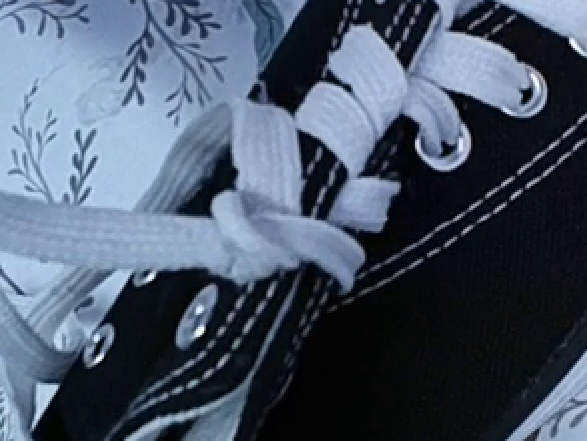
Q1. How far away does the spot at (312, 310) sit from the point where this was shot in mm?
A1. 86 mm

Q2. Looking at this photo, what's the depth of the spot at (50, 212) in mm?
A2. 75 mm

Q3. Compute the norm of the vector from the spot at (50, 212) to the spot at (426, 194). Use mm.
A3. 60 mm

